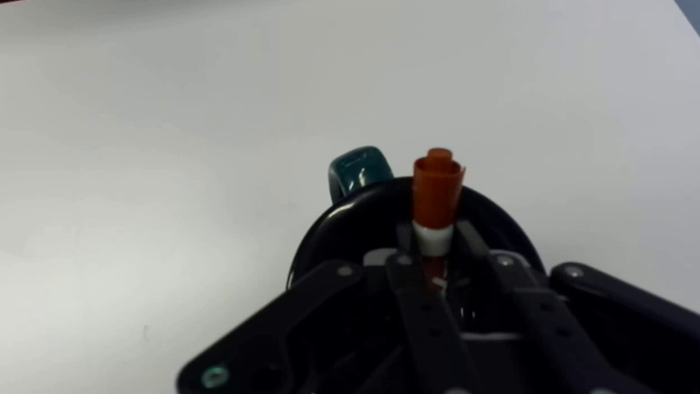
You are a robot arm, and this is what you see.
How much greater is the camera distance to the point at (578, 20) than to the red marker at pixel (436, 196), in cm? Round it. Reply in plain English.
The range offset of the point at (578, 20) beyond the red marker at pixel (436, 196) is 19 centimeters.
Tell me the distance between the dark green mug at pixel (345, 228) and the red marker at pixel (436, 196). Give it in cm. Round it. Reply in plain English.
From the dark green mug at pixel (345, 228) to the red marker at pixel (436, 196) it is 4 centimeters.
What's the camera's distance to the point at (467, 127), in cm? Round it. Reply in plain English.
The distance between the lens and the point at (467, 127) is 29 centimeters.
Camera distance of the point at (601, 50), in cm? Round it. Reply in plain English.
The depth of the point at (601, 50) is 32 centimeters.
